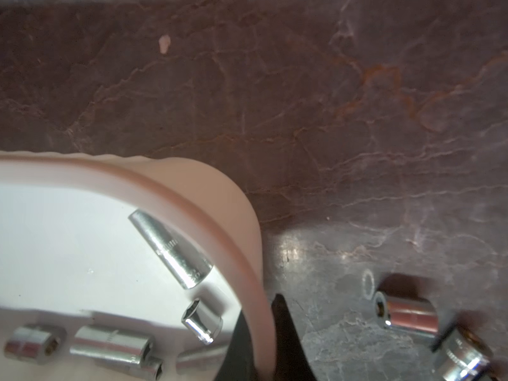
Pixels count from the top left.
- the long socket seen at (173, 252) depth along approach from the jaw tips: 22mm
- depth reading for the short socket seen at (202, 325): 125mm
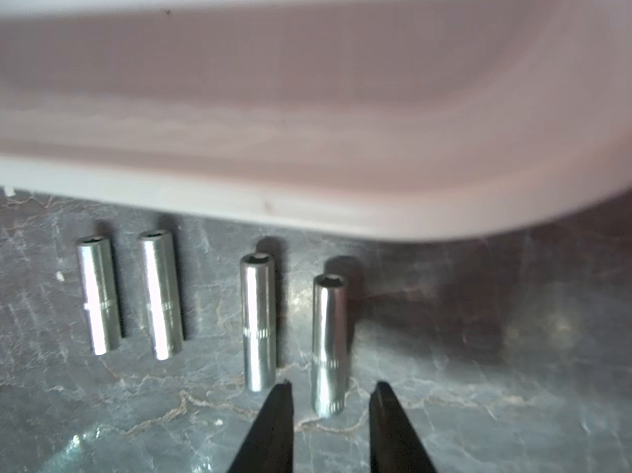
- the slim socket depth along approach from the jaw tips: 25mm
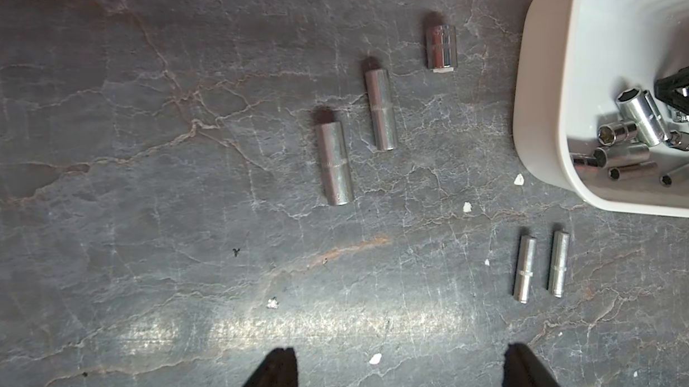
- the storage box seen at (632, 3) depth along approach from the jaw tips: 257mm
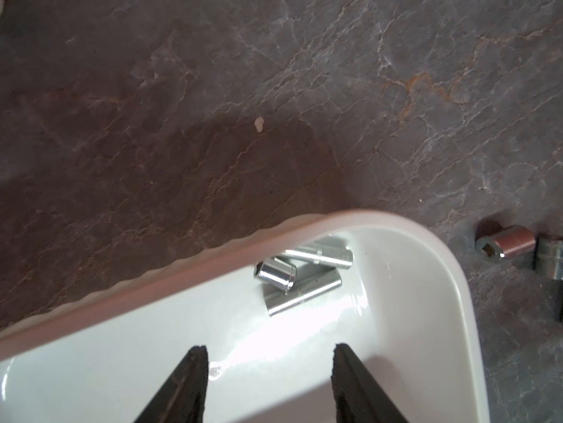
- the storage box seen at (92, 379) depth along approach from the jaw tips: 25mm
